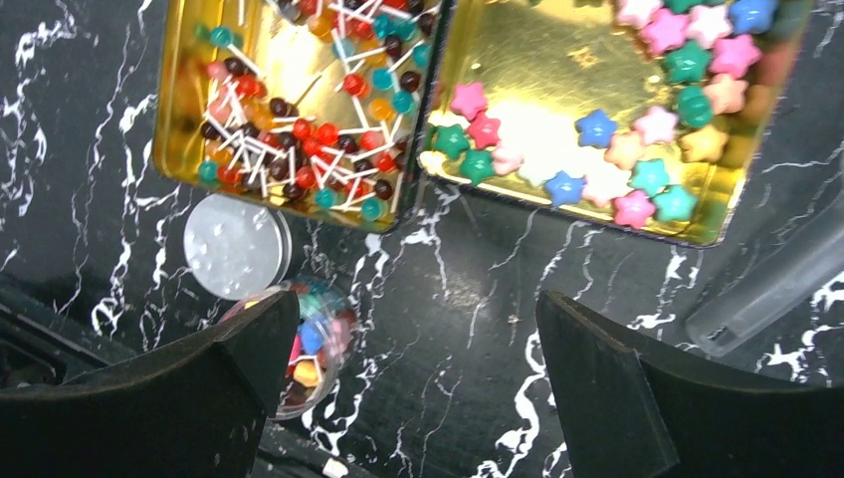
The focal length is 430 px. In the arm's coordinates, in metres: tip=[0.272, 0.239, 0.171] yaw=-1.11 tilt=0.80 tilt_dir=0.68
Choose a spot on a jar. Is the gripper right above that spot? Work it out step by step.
Jar: at (326, 314)
Going straight down, the gripper lands at: (464, 249)
Offset right in the image ≈ -0.086 m
Offset up in the image ≈ -0.040 m
Image right, in the arm's axes = (cos(yaw), sin(yaw)) = (cos(-1.11), sin(-1.11)) = (0.445, -0.896)
Image up, in the arm's axes = (-sin(yaw), cos(yaw)) = (0.896, 0.445)
Move = offset right · image right + offset up · image up = -0.086 · (0.445, -0.896) + (-0.040) · (0.896, 0.445) = (-0.074, 0.059) m
Goal = tip + move = (0.272, 0.239) + (-0.074, 0.059) = (0.198, 0.298) m
Length of the move = √((-0.074)² + 0.059²) = 0.095 m
Lined up (within 0.02 m)? 0.095 ≥ 0.02, so no
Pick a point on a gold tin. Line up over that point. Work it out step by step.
Gold tin: at (557, 64)
Going straight down, the gripper lands at: (464, 249)
Offset right in the image ≈ 0.058 m
Offset up in the image ≈ 0.119 m
Image right, in the arm's axes = (cos(yaw), sin(yaw)) = (cos(-1.11), sin(-1.11)) = (0.445, -0.896)
Image up, in the arm's axes = (-sin(yaw), cos(yaw)) = (0.896, 0.445)
Move = offset right · image right + offset up · image up = 0.058 · (0.445, -0.896) + 0.119 · (0.896, 0.445) = (0.132, 0.001) m
Goal = tip + move = (0.272, 0.239) + (0.132, 0.001) = (0.404, 0.240) m
Length of the move = √(0.132² + 0.001²) = 0.132 m
Already lined up (within 0.02 m)? 0.132 ≥ 0.02, so no
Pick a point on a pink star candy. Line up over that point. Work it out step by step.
Pink star candy: at (737, 52)
Going straight down, the gripper lands at: (464, 249)
Offset right in the image ≈ 0.154 m
Offset up in the image ≈ 0.116 m
Image right, in the arm's axes = (cos(yaw), sin(yaw)) = (cos(-1.11), sin(-1.11)) = (0.445, -0.896)
Image up, in the arm's axes = (-sin(yaw), cos(yaw)) = (0.896, 0.445)
Move = offset right · image right + offset up · image up = 0.154 · (0.445, -0.896) + 0.116 · (0.896, 0.445) = (0.172, -0.086) m
Goal = tip + move = (0.272, 0.239) + (0.172, -0.086) = (0.444, 0.153) m
Length of the move = √(0.172² + (-0.086)²) = 0.192 m
Already lined up (within 0.02 m)? 0.192 ≥ 0.02, so no
